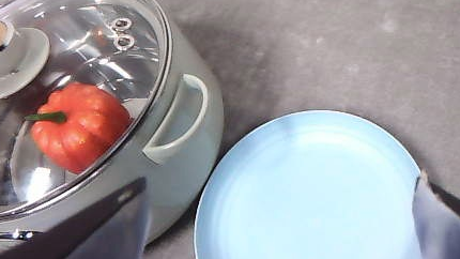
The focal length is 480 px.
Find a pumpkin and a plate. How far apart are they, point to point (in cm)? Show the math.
Pumpkin: at (82, 125), depth ~ 40.9 cm
Plate: at (312, 221), depth ~ 41.7 cm
Difference across the image ~ 21.2 cm
Depth difference = 41.7 - 40.9 = 0.8 cm
Distance = sqrt(difference across the image**2 + depth difference**2) = sqrt(21.2**2 + 0.8**2) = 21.2 cm
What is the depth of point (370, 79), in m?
0.482
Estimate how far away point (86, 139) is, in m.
0.407
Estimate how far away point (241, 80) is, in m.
0.525
